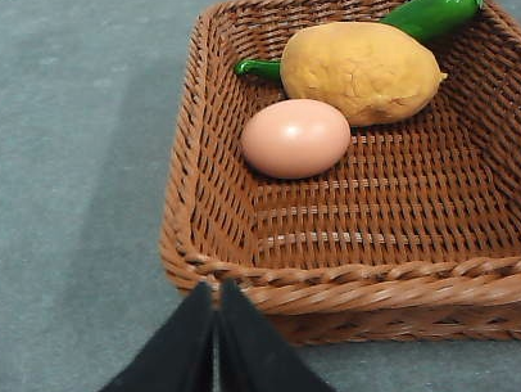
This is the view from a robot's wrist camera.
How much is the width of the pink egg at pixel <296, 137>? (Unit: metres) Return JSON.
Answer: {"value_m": 0.059}
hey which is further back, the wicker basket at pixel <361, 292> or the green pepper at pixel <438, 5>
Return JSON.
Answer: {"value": "green pepper"}
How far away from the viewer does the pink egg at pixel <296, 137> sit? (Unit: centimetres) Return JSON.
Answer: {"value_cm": 30.4}
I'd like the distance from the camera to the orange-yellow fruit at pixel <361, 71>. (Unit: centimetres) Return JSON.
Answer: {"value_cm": 32.8}
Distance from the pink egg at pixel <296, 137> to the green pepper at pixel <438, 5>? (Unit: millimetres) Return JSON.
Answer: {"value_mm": 146}
